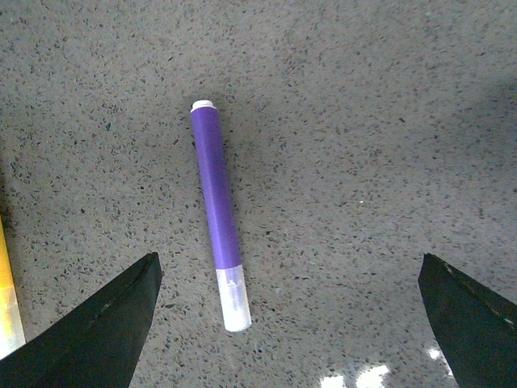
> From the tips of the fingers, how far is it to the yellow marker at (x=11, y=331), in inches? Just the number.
6.6
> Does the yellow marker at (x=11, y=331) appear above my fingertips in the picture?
no
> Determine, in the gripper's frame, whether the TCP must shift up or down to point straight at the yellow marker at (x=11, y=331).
down
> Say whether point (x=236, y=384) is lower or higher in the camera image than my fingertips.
lower
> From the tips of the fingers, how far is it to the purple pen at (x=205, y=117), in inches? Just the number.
4.5
